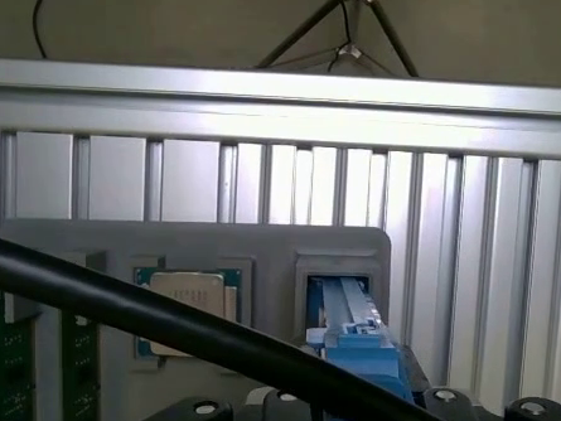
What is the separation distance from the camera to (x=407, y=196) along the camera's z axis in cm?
26.0

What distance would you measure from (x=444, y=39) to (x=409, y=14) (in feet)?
0.317

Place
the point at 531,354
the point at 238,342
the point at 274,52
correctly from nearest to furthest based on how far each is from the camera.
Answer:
the point at 238,342
the point at 531,354
the point at 274,52

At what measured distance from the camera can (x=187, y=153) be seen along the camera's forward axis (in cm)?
26.9

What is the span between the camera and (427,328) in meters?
0.259

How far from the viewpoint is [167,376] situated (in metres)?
0.263

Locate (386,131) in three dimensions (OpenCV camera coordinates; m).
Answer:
(0.056, -0.042, 0.261)

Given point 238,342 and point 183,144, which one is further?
point 183,144

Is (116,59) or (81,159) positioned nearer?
(81,159)

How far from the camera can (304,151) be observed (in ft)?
0.870

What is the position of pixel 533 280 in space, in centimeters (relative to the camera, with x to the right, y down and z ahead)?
(13.6, 3.8, 25.5)

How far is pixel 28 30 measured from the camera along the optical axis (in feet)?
3.727

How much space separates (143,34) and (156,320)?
45.40 inches

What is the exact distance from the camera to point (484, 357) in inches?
10.14

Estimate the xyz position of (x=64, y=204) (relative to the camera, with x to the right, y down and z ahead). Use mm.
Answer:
(-114, -3, 272)

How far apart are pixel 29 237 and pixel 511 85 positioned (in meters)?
0.265

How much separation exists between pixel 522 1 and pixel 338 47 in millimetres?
461

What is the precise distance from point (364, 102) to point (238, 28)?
0.919m

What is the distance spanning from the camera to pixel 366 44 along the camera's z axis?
0.966m

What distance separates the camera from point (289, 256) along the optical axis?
25.6 cm

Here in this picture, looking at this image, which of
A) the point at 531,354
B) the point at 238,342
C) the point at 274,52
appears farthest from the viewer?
the point at 274,52

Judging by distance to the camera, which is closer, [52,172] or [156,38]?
[52,172]

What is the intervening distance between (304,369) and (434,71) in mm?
1125
